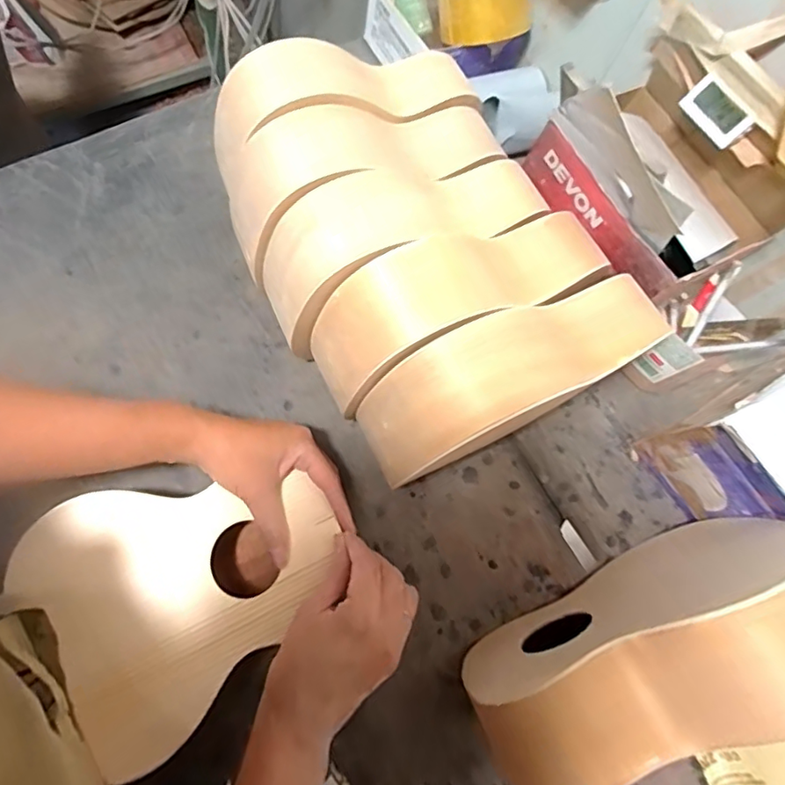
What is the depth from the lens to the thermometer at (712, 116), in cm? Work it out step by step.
Edges: (691, 88), (740, 138)
Physical size across the line of sight ≈ 5.9 cm
Size in the image = √((740 - 691)² + (138 - 88)²) = 70 px
Focal length ≈ 540 px
Depth = focal length · physical size / size in the image = 540 · 5.9 / 70 = 45.5 cm
